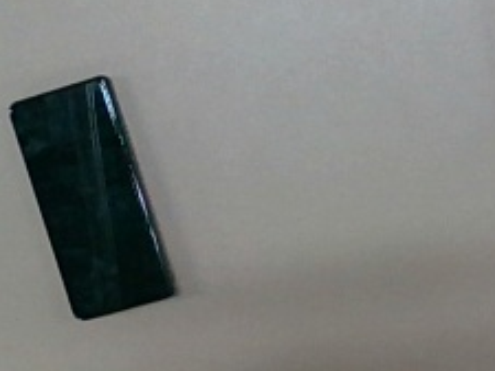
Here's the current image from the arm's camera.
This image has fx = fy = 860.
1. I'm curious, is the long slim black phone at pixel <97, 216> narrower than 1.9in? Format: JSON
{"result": false}
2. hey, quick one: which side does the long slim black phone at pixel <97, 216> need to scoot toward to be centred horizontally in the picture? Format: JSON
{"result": "right"}
